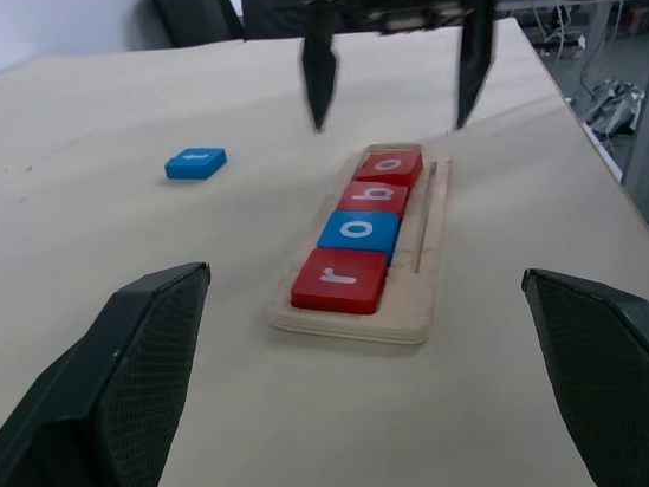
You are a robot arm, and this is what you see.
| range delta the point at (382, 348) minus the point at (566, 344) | 3 inches |
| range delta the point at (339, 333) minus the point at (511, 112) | -7 inches |
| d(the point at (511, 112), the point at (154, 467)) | 13 inches |
